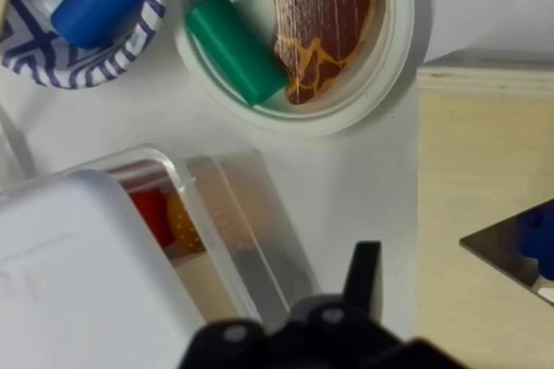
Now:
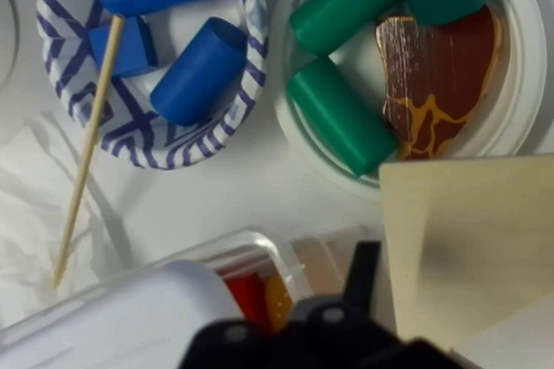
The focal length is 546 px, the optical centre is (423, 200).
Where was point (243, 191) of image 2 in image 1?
[146, 114]
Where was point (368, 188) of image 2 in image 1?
[261, 117]
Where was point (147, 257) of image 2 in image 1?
[50, 168]
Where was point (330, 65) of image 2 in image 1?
[226, 3]
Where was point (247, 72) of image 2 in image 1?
[147, 3]
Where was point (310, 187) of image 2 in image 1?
[209, 113]
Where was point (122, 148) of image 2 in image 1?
[23, 66]
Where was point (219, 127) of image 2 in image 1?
[120, 53]
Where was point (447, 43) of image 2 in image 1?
out of view
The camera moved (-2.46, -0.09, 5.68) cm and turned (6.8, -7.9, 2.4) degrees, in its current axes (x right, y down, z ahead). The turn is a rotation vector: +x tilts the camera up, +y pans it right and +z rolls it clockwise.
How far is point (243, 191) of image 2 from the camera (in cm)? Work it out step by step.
Same point in image 1: (146, 114)
Lens distortion: small
With the camera's turn undone = (146, 114) rotated by (-6.8, 7.9, -2.4) degrees = (235, 192)
Shift in x = 235 - 243 = -8 px, too small to triangulate
Depth by eye ≈ 34.3 cm
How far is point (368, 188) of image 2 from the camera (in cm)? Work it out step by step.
Same point in image 1: (261, 117)
Lens distortion: small
With the camera's turn undone = (261, 117) rotated by (-6.8, 7.9, -2.4) degrees = (340, 189)
Shift in x = 340 - 368 = -28 px
Pixels from centre = 340 - 423 = -83 px
Depth = (focal length * move right - pixels from centre * move ahead) / shift = (546 * (-2.46) - (-83) * 5.68) / (-28) = (-1343.16 - (-471.44)) / (-28) = -871.72 / (-28) = 31.1 cm
